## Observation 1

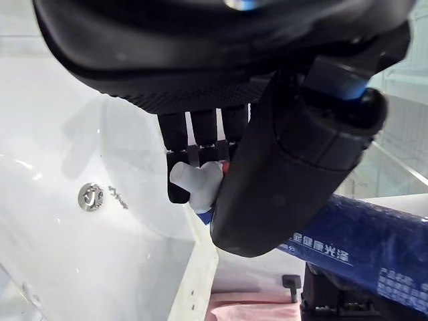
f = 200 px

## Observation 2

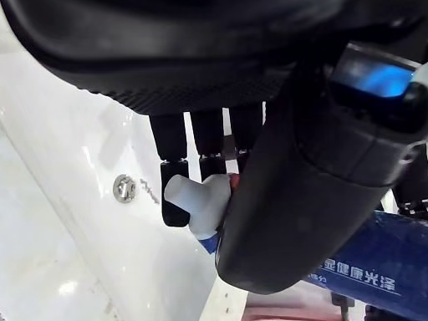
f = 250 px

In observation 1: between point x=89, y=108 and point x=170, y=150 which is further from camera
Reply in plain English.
For point x=89, y=108 versus point x=170, y=150, the deeper object is point x=89, y=108.
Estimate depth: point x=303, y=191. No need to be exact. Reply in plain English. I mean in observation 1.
Point x=303, y=191 sits 59 mm from the camera.
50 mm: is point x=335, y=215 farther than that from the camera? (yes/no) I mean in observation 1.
yes
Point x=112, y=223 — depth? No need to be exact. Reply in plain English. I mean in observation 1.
Point x=112, y=223 is at a depth of 406 mm.
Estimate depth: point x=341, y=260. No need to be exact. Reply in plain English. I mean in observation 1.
Measured from the camera, point x=341, y=260 is 87 mm away.
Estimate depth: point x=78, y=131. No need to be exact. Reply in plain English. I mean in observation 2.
The range from the camera to point x=78, y=131 is 311 mm.
